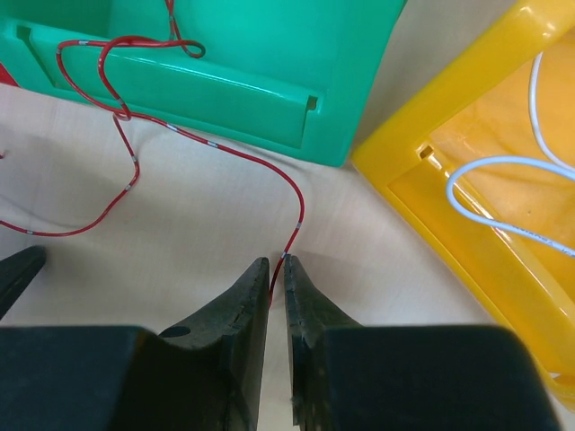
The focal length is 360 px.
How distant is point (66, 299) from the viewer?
0.178m

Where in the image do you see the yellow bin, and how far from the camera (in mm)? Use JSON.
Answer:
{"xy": [431, 180], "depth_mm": 106}

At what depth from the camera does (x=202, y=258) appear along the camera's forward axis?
0.533 feet

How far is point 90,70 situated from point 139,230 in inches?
3.01

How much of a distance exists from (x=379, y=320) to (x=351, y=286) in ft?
0.063

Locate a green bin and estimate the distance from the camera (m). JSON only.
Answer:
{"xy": [269, 81], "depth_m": 0.100}

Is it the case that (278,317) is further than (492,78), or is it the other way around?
(278,317)

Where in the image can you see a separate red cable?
[271,164]

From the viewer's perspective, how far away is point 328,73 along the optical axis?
13.8 cm

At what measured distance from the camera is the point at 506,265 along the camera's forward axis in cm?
10.1

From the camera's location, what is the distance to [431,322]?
0.151 meters

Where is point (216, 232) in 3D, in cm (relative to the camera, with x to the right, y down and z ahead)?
(-3.2, 0.6, 15.9)

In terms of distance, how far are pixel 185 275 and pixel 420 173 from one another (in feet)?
0.369

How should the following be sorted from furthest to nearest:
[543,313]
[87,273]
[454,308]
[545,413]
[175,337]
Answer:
1. [87,273]
2. [454,308]
3. [543,313]
4. [175,337]
5. [545,413]

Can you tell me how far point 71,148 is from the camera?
16.3 centimetres

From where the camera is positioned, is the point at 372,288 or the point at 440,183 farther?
the point at 372,288

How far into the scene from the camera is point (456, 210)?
10.3 cm

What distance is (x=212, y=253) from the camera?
0.529ft

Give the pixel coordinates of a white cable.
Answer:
(486, 161)

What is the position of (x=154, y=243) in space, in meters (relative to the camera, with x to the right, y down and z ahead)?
(-0.062, 0.012, 0.165)

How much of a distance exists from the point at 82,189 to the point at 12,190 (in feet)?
0.127
